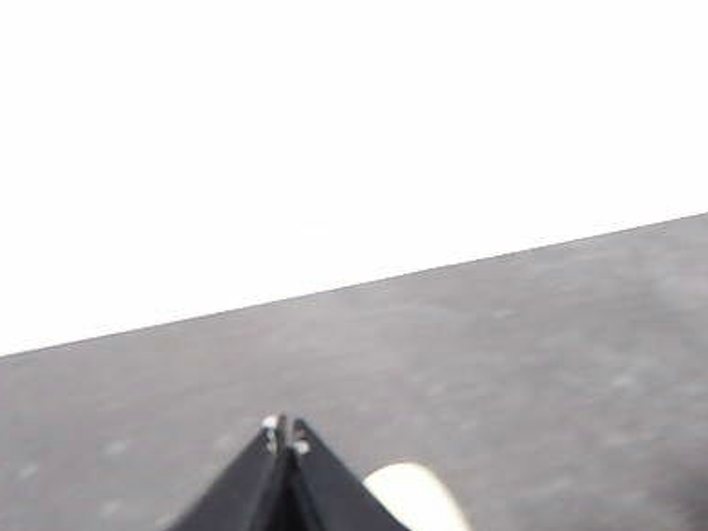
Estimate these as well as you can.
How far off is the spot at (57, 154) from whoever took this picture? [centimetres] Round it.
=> 74
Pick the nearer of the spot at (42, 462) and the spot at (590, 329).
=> spot at (42, 462)
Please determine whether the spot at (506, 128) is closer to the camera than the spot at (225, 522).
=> No
